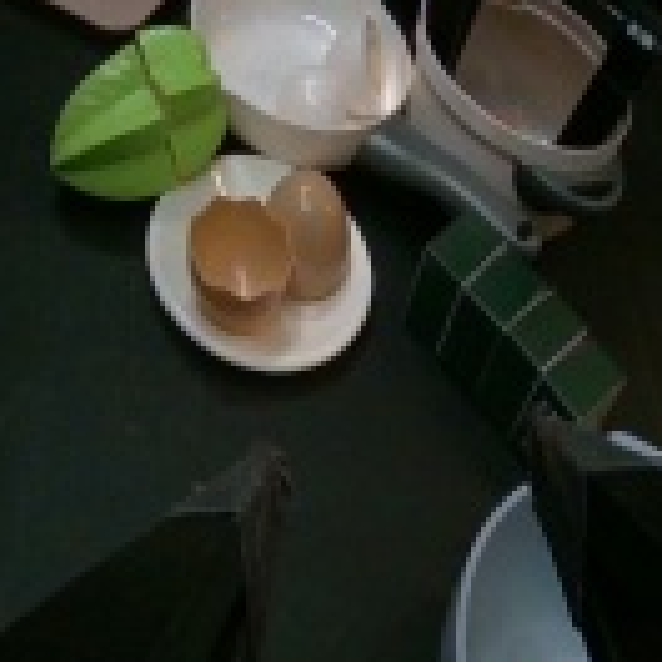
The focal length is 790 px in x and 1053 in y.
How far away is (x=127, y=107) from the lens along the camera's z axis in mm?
383

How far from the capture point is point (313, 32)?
1.649ft

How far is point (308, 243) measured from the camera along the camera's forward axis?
382 mm

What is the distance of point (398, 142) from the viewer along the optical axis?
42.6 cm

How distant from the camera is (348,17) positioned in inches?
19.91
